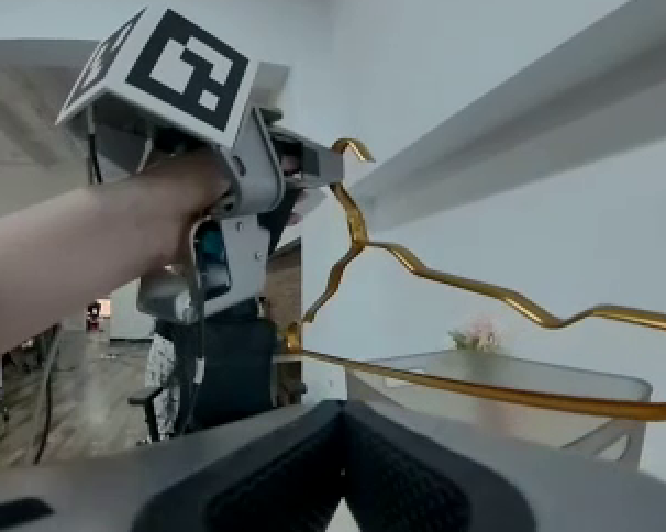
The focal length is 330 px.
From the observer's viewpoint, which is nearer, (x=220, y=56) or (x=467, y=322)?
(x=220, y=56)

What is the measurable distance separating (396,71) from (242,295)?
910 millimetres

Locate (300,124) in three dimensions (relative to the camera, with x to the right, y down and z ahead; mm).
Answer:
(-138, -583, 1287)

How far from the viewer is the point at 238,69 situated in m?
0.15

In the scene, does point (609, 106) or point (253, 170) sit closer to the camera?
point (253, 170)

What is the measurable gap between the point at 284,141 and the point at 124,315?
21.432 ft

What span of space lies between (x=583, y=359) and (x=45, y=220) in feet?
2.44

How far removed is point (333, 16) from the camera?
4.427ft

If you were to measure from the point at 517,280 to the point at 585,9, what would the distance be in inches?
20.98

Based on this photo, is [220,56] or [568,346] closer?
[220,56]

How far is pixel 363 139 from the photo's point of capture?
105.1 centimetres

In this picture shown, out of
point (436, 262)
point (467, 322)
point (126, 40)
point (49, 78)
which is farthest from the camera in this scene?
point (49, 78)

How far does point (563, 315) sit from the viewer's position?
0.56 meters

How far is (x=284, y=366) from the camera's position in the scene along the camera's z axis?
1.94 m

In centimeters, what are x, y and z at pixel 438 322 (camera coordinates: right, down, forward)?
(30.6, 16.5, 93.4)

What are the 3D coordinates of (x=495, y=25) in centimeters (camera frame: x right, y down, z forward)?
(31.3, -45.9, 50.4)

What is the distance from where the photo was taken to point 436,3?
66.2 centimetres

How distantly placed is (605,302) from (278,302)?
2.62 meters

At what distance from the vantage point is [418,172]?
1.00 meters

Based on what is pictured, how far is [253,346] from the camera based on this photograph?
63.88 inches

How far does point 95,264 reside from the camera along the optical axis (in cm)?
14.4

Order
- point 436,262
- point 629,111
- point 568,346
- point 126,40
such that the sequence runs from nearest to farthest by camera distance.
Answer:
point 126,40, point 629,111, point 568,346, point 436,262

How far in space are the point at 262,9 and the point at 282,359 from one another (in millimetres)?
1872
